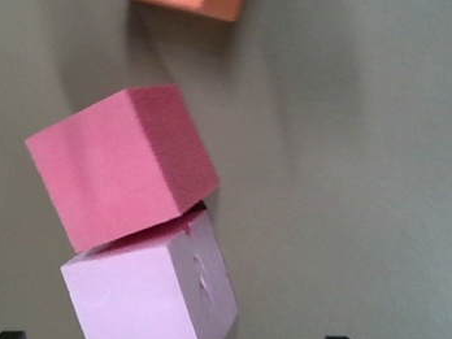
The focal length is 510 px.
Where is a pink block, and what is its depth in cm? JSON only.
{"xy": [153, 299], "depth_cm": 23.0}
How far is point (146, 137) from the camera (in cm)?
21.7
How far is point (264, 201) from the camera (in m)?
0.268
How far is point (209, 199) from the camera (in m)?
0.278
